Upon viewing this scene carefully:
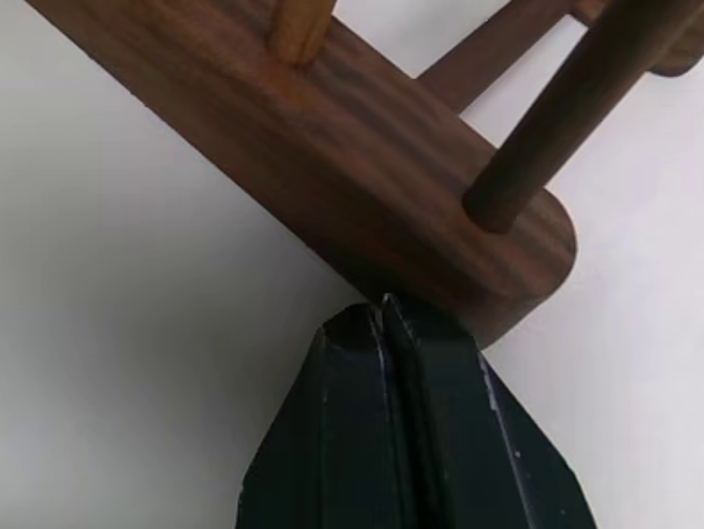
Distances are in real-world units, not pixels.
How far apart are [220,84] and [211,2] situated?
1.3cm

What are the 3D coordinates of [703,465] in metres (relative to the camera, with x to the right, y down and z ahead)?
(0.053, 0.030, 0.109)

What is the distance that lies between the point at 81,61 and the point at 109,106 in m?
0.011

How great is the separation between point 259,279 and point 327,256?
11 millimetres

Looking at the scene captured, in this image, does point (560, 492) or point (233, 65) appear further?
point (233, 65)

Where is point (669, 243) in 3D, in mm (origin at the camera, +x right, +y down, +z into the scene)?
(58, -4, 132)

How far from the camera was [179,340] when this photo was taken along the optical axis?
9.5 centimetres

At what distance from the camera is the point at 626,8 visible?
6.9 cm

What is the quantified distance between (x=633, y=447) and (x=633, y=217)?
1.80 inches

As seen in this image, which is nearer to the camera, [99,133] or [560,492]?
[560,492]

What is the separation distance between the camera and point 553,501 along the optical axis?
0.063 m

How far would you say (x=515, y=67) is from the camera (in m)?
0.150

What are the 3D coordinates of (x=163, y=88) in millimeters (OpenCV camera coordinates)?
(-30, -28, 109)

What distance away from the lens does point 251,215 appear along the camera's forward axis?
109 mm

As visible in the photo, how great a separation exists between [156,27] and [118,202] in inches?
1.03

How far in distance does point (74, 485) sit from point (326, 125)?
2.22 inches

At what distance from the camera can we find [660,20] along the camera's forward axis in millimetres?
69

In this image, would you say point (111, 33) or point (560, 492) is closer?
point (560, 492)

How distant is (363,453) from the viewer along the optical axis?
6.3 centimetres

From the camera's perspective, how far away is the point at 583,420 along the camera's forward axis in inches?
4.16

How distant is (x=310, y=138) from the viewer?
0.314 ft
